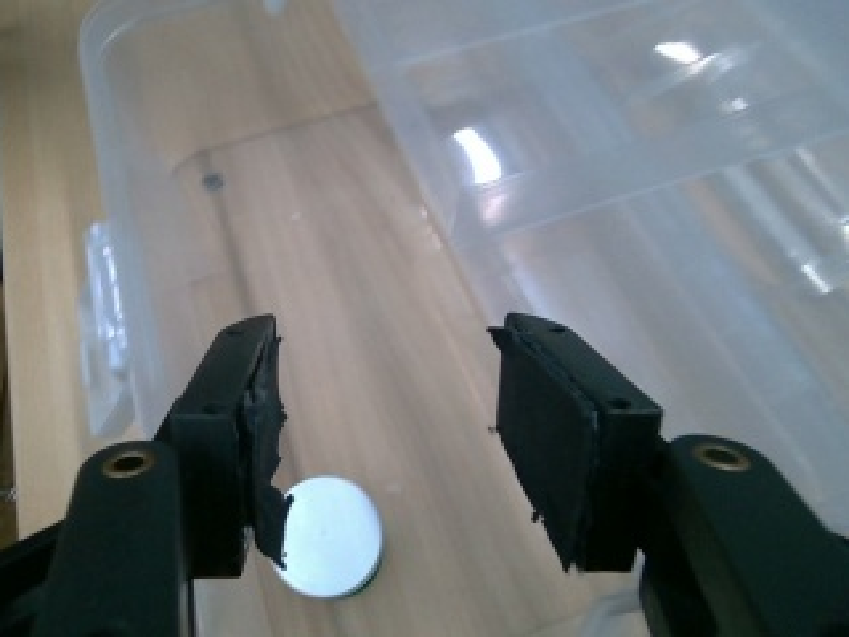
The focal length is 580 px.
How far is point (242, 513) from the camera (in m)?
0.074
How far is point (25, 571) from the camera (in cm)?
6.5
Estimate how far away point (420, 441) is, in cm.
27.0
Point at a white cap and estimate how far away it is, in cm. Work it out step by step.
Location: (335, 537)
Edges: (322, 595), (343, 478)
Apparent span = √((343 − 322)² + (595 − 478)²) = 119 px
Physical span ≈ 3.9 cm
Distance from the camera = focal length × physical span / apparent span = 580 × 3.9 / 119 = 19.0 cm
